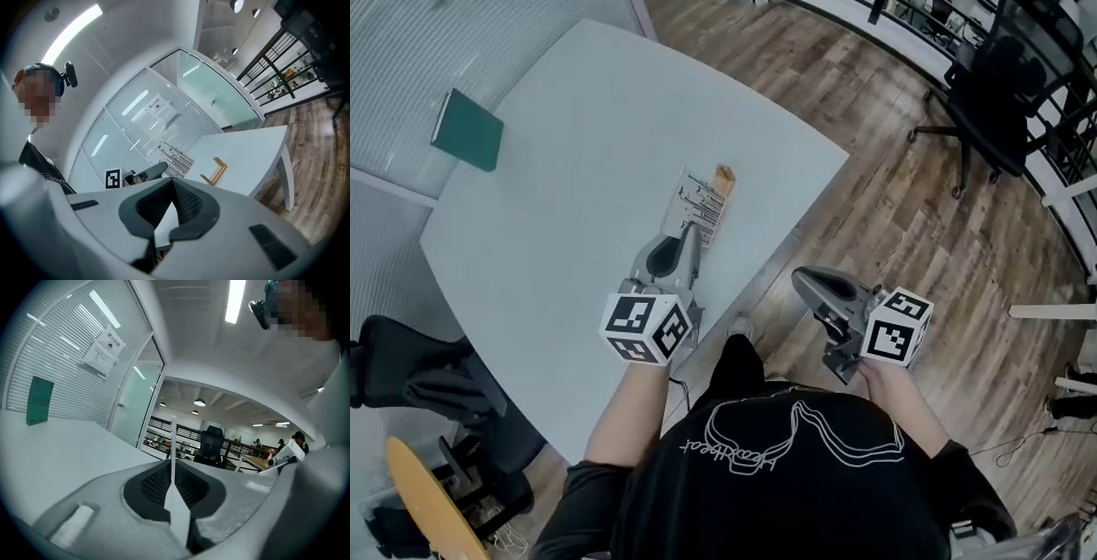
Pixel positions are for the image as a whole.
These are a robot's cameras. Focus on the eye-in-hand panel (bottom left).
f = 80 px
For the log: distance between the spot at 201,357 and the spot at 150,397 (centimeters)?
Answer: 183.1 centimeters.
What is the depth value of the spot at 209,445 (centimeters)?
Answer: 158.4 centimeters.
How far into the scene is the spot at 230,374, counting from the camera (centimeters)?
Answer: 182.5 centimeters.
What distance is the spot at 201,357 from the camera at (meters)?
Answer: 2.003 meters.
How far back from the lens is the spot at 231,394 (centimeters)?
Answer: 187.3 centimeters.
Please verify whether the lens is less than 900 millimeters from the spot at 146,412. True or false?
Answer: False.
